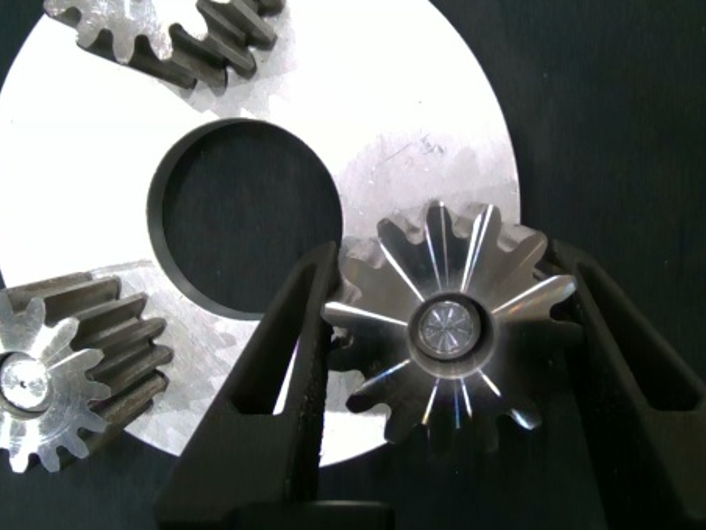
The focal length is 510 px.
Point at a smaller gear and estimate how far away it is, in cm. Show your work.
Location: (177, 39)
Endpoints: (78, 43), (272, 43)
Size in pixels = 272 - 78 = 194 px
Real size ≈ 3.9 cm
Depth = focal length · real size / size in pixels = 510 · 3.9 / 194 = 10.3 cm
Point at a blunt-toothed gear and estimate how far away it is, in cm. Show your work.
Location: (49, 368)
Endpoints: (28, 286), (73, 456)
Size in pixels = √((73 - 28)² + (456 - 286)²) = 176 px
Real size ≈ 4.0 cm
Depth = focal length · real size / size in pixels = 510 · 4.0 / 176 = 11.6 cm
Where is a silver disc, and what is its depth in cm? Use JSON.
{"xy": [367, 83], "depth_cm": 12.0}
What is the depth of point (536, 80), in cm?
12.4
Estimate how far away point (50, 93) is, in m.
0.128
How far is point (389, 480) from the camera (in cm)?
14.6
